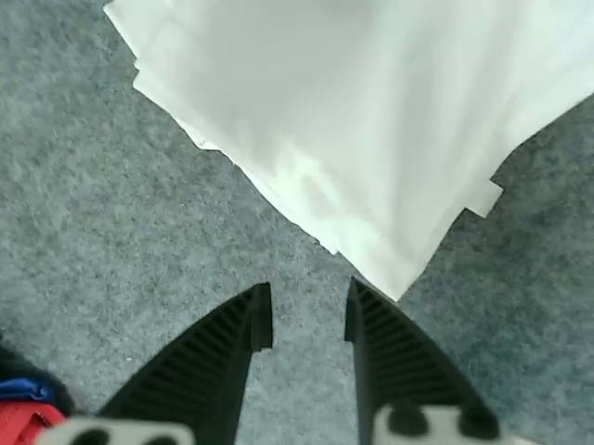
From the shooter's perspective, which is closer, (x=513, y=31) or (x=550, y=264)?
(x=513, y=31)

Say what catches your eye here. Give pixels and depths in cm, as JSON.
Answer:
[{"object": "white shirt", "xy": [371, 121], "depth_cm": 17.2}]

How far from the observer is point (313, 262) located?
20.4 cm

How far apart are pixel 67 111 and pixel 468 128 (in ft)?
0.563

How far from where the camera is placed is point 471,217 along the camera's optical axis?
193 millimetres

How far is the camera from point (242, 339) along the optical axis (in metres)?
0.106

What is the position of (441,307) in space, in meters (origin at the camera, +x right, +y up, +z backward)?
(0.073, -0.042, -0.209)

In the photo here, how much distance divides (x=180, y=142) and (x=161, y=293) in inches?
3.06

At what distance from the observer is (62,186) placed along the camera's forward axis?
195 mm

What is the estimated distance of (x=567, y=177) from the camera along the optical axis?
0.608ft

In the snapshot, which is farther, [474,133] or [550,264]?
[550,264]

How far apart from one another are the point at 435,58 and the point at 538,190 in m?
0.076

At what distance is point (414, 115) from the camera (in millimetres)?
171

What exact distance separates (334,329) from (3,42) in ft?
0.649

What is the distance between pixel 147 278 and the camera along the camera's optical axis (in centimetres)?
20.9

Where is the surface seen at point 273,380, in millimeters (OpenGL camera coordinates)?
(-12, -84, -226)

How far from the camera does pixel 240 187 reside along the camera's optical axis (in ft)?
0.631

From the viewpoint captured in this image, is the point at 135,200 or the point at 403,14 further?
the point at 135,200
